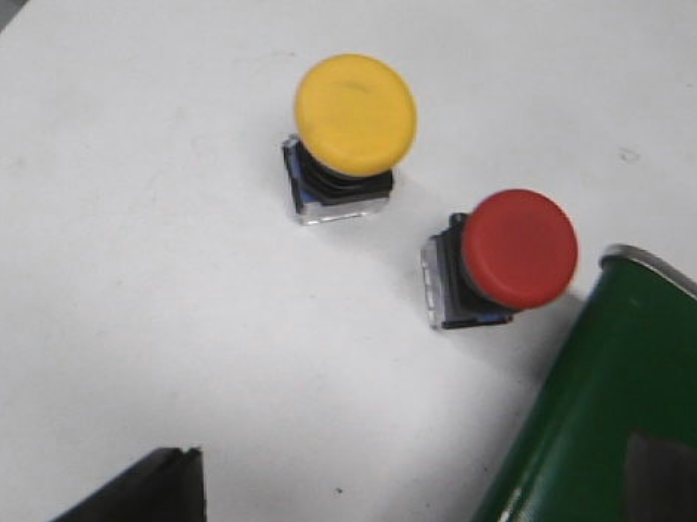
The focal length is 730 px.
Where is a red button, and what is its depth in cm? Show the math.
Position in the image: (520, 244)
Edges: (493, 195), (547, 303)
Apparent size = sqrt((547 - 493)^2 + (303 - 195)^2) = 121 px
Actual size ≈ 3.8 cm
Distance from the camera = focal length * actual size / apparent size = 730 * 3.8 / 121 = 22.9 cm
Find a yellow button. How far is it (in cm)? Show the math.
Position in the image: (355, 110)
Edges: (355, 54), (355, 176)
Apparent size = 176 - 54 = 122 px
Actual size ≈ 3.9 cm
Distance from the camera = focal length * actual size / apparent size = 730 * 3.9 / 122 = 23.3 cm
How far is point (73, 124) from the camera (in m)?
0.279
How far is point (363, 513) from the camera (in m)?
0.282
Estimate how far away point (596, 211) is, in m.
0.320
